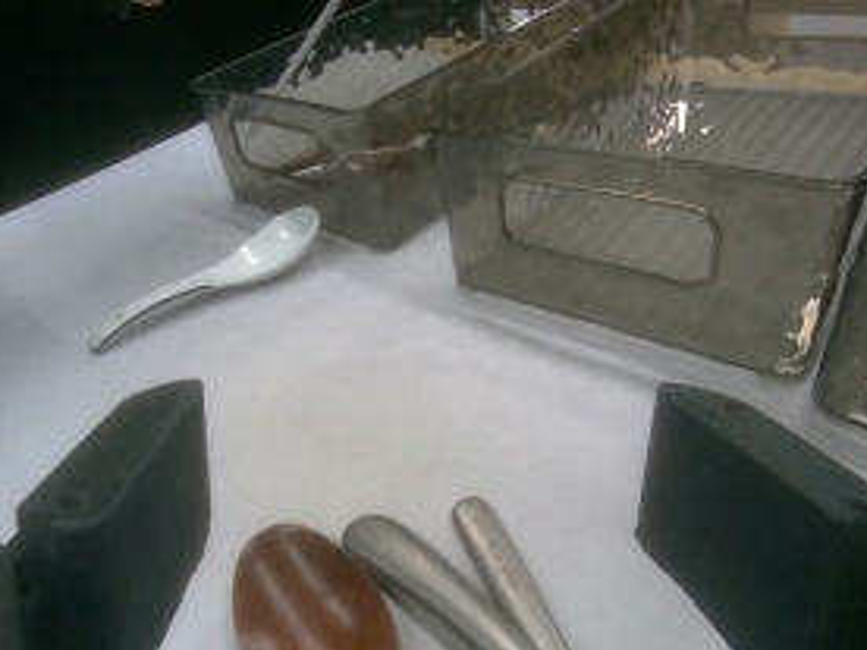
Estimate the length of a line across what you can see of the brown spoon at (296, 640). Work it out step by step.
Physical size ~ 4.3 cm
Edges: (238, 644), (395, 635)
Size in pixels = sqrt((395 - 238)**2 + (644 - 635)**2) = 157 px
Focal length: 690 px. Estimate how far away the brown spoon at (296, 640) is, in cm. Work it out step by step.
Depth = focal length * physical size / size in pixels = 690 * 4.3 / 157 = 18.9 cm
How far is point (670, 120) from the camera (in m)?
0.413
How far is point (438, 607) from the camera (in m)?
0.195
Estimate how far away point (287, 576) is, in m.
0.193
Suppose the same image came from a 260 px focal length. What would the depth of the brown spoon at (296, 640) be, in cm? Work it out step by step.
Depth = focal length * physical size / size in pixels = 260 * 4.3 / 157 = 7.1 cm
